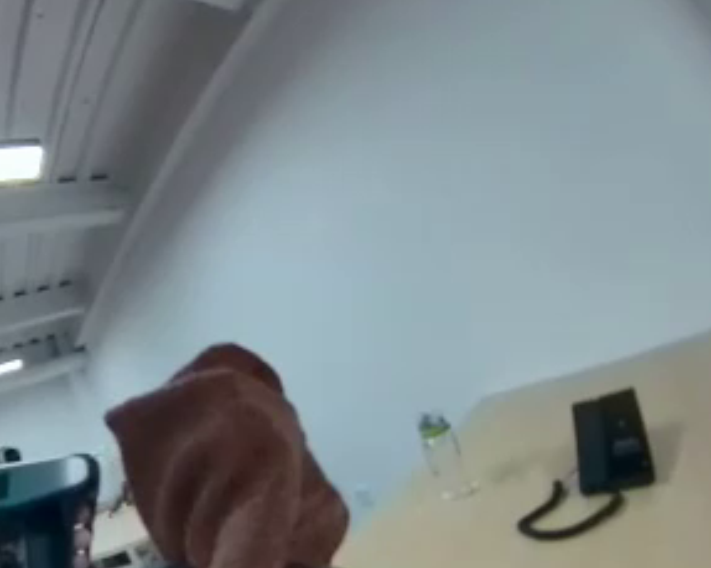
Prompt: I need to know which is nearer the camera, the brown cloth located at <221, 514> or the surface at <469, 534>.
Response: brown cloth located at <221, 514>

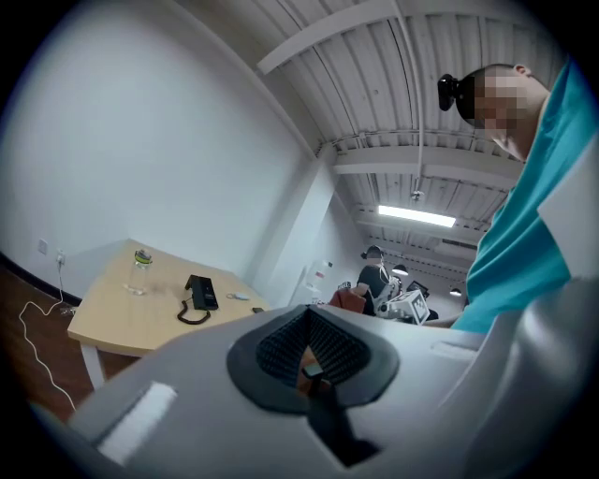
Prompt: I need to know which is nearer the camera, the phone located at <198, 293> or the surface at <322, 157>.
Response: phone located at <198, 293>

